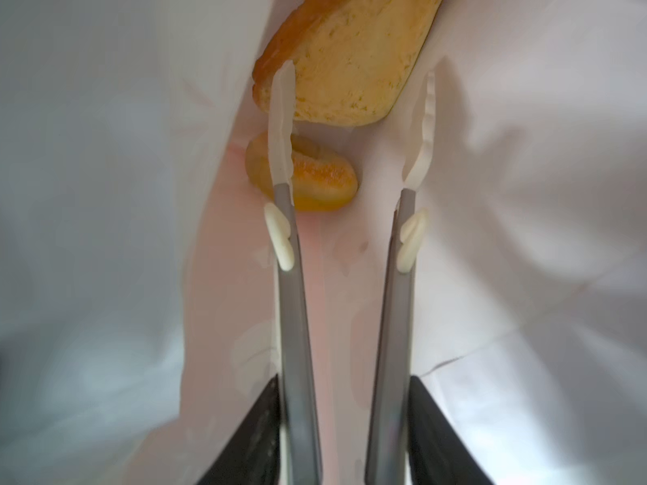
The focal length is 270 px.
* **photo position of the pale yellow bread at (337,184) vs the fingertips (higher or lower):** higher
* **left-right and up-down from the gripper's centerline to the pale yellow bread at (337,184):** left 0.001 m, up 0.024 m
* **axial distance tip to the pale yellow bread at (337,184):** 0.146 m
